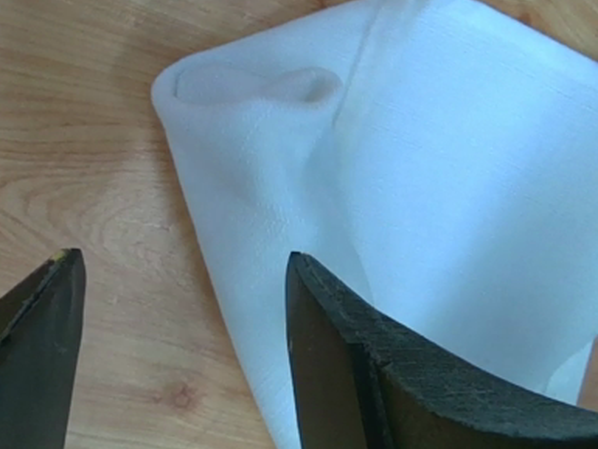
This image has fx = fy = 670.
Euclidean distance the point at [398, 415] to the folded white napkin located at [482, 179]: 19 cm
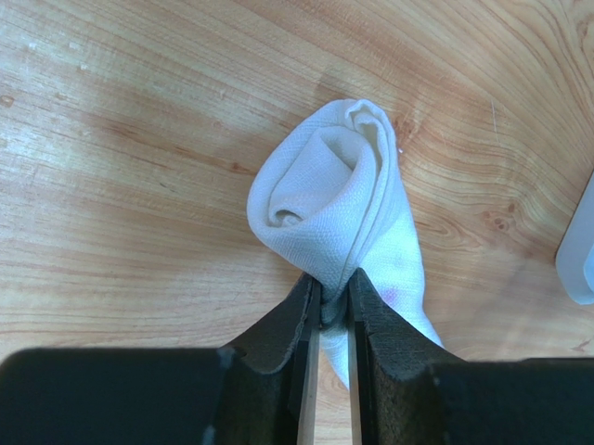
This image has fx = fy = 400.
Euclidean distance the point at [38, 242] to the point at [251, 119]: 8 cm
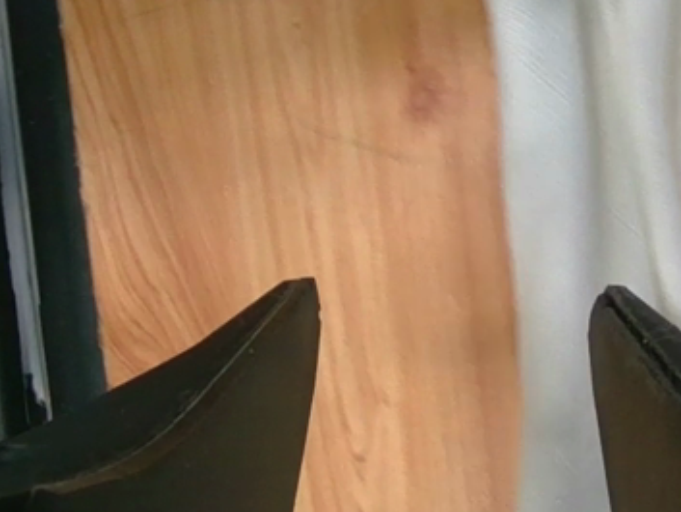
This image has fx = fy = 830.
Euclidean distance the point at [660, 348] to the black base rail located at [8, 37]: 26 cm
